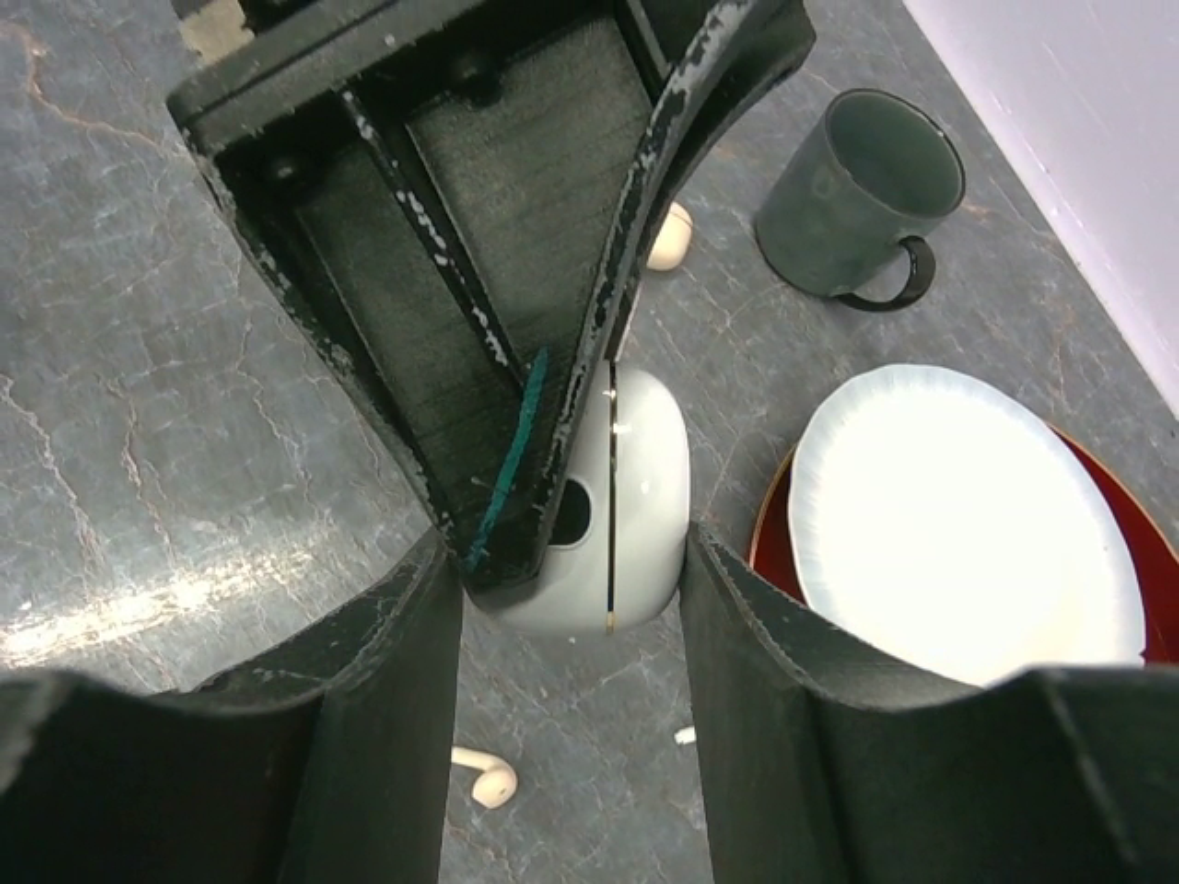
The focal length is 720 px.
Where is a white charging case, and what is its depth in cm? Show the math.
Position in the image: (608, 579)
Edges: (563, 634), (673, 401)
Span in the image = sqrt((673 - 563)^2 + (634 - 401)^2) = 258 px
Actual span: about 4.9 cm
Depth = focal length * actual span / span in the image = 720 * 4.9 / 258 = 13.7 cm
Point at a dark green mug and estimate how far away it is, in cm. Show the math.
Position in the image: (877, 164)
Edges: (816, 293), (925, 116)
Span in the image = sqrt((925 - 816)^2 + (293 - 116)^2) = 208 px
Actual span: about 11.5 cm
Depth = focal length * actual span / span in the image = 720 * 11.5 / 208 = 39.8 cm
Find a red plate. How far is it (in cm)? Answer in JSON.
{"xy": [1155, 562], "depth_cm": 42.1}
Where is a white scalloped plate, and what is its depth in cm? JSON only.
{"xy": [955, 538], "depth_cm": 38.9}
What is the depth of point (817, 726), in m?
0.061
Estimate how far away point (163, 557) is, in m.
0.291
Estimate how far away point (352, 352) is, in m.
0.112
